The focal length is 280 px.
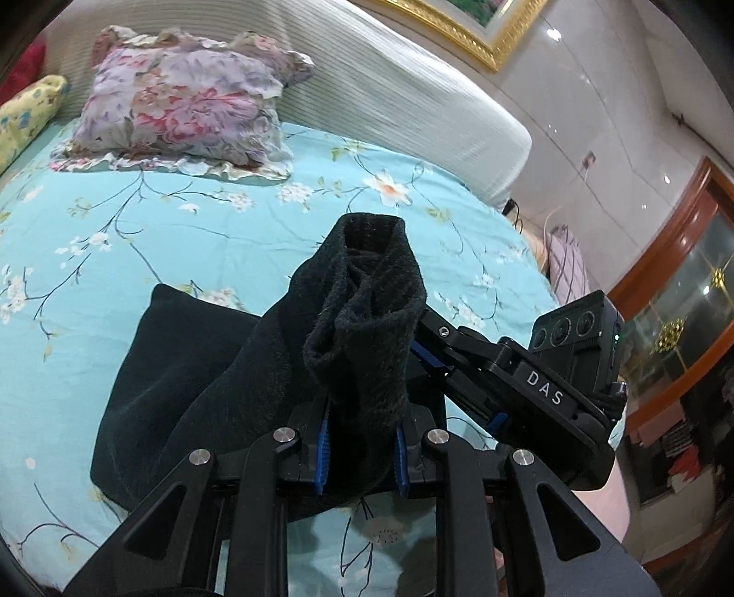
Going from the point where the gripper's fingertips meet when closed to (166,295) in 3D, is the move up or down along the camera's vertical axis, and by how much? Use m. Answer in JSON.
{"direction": "up", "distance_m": 0.043}

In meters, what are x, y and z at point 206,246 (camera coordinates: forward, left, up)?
(0.276, 0.171, 0.067)

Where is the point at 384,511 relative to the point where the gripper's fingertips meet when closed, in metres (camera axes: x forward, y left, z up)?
(0.046, -0.019, -0.122)

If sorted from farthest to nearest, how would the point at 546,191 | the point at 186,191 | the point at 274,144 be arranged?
the point at 546,191 > the point at 274,144 > the point at 186,191

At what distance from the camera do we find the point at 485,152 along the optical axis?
0.652 meters

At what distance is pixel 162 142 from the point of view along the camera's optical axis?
0.965 ft

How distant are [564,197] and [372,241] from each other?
4.993ft

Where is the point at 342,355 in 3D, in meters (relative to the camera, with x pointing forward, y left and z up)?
(0.082, 0.005, -0.014)

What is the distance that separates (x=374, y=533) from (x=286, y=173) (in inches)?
19.05

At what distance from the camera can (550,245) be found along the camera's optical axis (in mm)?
1191

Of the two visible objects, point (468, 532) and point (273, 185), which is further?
point (273, 185)

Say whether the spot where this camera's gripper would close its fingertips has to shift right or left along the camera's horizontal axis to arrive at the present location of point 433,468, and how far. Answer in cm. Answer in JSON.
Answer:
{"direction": "right", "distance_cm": 2.1}

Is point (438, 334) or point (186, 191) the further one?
point (186, 191)

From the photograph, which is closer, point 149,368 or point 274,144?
point 149,368

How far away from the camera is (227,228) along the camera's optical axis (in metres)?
0.307

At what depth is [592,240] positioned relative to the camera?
133.7cm

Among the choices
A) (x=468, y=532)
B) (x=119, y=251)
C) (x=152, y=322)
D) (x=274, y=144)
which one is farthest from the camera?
(x=274, y=144)

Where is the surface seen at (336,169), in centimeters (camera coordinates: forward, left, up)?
(47.9, 4.5, 25.5)

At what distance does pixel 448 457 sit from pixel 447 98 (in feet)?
2.411

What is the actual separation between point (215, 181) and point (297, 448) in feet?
1.330

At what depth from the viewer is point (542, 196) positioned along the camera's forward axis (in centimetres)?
107.3

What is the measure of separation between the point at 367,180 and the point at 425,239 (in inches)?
6.59

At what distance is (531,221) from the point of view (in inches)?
46.76

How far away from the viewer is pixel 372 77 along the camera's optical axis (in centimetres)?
43.9

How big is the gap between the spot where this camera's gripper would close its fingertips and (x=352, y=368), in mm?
50

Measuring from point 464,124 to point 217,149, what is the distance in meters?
0.589

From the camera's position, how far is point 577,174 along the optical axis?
0.980 meters
